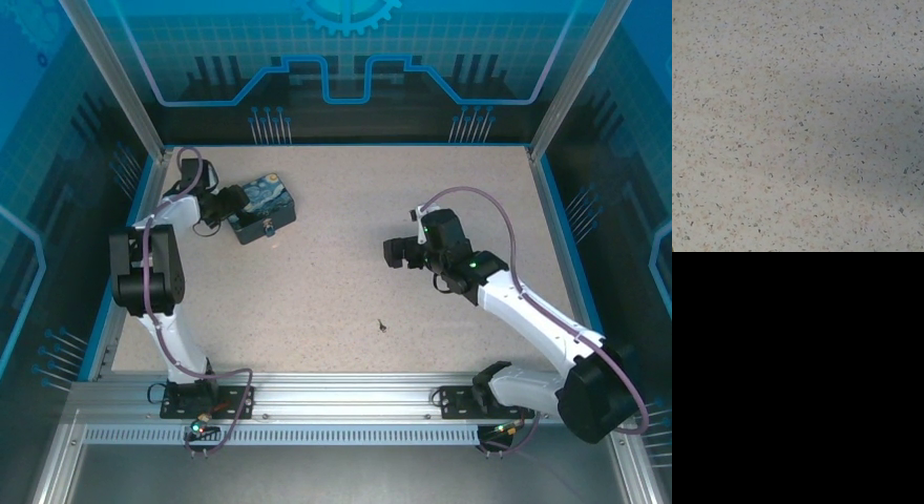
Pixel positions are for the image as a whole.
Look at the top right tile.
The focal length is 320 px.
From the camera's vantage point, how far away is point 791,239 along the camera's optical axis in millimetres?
250

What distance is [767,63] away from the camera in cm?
32.0

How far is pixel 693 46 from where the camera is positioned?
349 mm

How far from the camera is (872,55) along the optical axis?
297 mm

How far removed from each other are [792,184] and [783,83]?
9.7 cm

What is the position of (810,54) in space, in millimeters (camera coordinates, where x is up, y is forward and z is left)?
(70, 313, -12)

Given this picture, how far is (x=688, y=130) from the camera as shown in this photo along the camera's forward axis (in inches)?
12.20

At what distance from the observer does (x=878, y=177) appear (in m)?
0.253

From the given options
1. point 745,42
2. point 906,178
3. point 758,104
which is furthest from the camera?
point 745,42

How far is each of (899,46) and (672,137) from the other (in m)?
0.231

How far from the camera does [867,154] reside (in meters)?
0.262

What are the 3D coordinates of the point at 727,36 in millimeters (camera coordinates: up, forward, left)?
(94, 344, 73)

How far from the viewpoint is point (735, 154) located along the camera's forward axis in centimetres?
28.9

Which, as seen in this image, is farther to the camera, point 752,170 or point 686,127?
point 686,127

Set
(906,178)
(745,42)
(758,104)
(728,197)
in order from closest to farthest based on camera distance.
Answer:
1. (906,178)
2. (728,197)
3. (758,104)
4. (745,42)

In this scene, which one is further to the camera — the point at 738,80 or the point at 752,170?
the point at 738,80

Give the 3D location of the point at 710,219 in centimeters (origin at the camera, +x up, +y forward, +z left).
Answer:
(-7.7, 27.1, 7.2)

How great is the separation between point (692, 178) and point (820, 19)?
0.198 metres

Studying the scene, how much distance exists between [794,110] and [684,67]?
0.131m

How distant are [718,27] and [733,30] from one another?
2.0cm

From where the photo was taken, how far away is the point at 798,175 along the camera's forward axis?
0.882ft

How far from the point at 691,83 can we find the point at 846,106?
0.159 meters

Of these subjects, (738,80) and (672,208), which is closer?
(672,208)
